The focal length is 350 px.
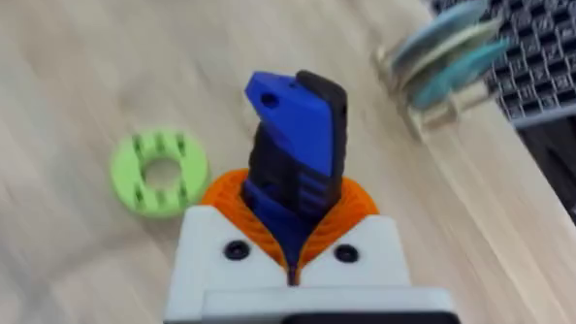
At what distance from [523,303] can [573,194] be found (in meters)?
1.43

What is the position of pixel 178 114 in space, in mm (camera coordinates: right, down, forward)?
(-114, -49, 369)

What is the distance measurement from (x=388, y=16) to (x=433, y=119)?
154 mm

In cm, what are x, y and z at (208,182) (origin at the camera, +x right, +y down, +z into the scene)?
(-8.0, 2.1, 35.2)

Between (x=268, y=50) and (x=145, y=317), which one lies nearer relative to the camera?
(x=145, y=317)

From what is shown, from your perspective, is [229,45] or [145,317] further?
[229,45]

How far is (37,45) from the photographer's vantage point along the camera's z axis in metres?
0.35

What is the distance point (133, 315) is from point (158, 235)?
0.246 ft

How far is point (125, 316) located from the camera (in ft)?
1.06

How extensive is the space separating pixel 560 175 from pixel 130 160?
180.4cm

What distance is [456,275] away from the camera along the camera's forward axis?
1.428 ft

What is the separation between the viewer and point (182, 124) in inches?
14.50

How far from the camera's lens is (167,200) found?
0.33m

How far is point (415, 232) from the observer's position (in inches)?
16.79

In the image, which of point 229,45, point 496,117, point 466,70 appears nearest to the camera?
point 466,70

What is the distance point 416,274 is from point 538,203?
0.22 meters

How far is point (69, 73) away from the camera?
348mm

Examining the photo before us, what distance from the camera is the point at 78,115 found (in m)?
0.34

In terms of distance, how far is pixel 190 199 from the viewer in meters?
0.34

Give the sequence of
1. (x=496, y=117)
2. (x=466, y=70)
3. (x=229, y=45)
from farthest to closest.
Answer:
(x=496, y=117), (x=229, y=45), (x=466, y=70)

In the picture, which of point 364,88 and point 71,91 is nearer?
point 71,91

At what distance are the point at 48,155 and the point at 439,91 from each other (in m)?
0.40

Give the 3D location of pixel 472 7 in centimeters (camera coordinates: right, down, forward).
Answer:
(18.5, -15.6, 35.6)
